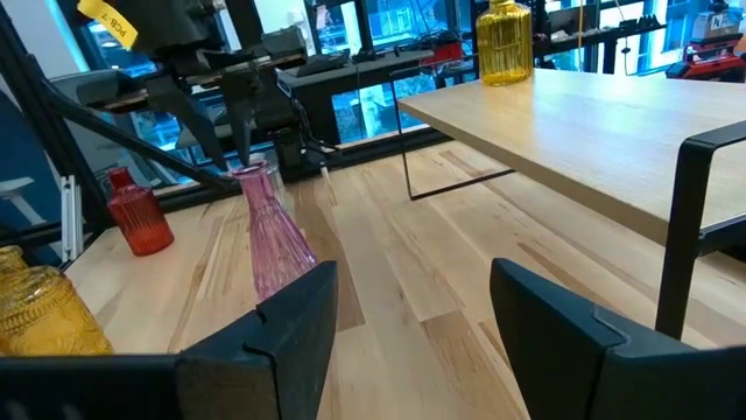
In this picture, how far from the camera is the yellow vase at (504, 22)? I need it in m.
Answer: 0.413 meters
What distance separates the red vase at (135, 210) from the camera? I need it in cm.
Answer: 53.0 centimeters
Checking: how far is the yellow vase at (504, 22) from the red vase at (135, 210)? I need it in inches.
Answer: 21.2 inches
